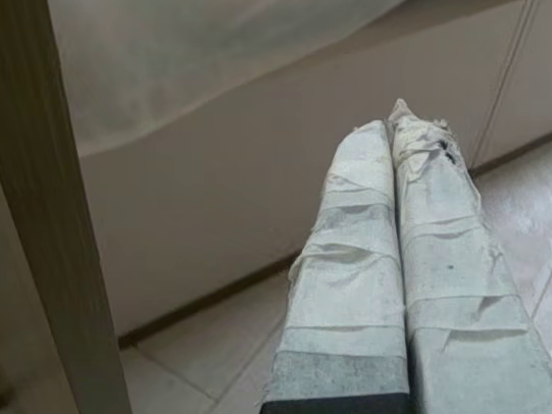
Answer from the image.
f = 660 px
[request] How far are the spot at (268, 311) and the spot at (551, 55) from each other?
A: 2839 millimetres
B: 639 millimetres
C: 1050 millimetres
D: 1727 millimetres
[reply] B
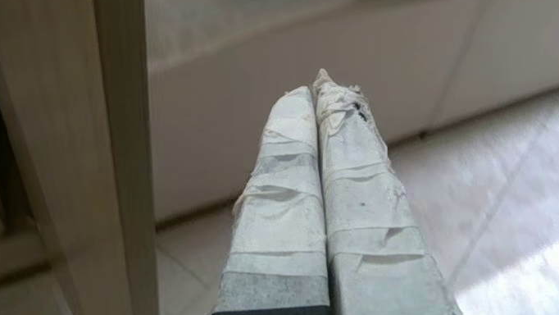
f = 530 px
[request] How far are the spot at (514, 42) and the spot at (211, 71) from each other?
A: 341 millimetres
B: 710 millimetres
[reply] B
